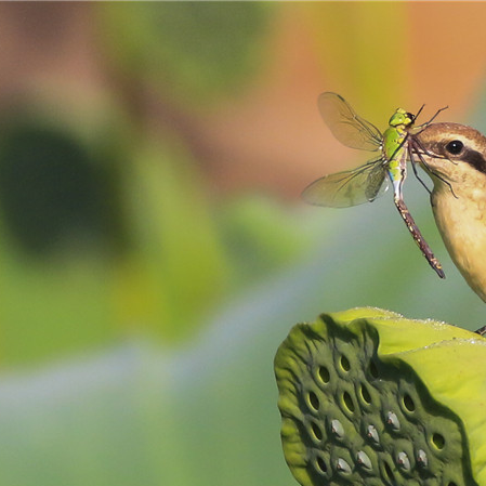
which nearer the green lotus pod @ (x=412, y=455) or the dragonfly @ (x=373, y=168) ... The green lotus pod.
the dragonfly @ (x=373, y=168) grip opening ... 10.0 centimetres.
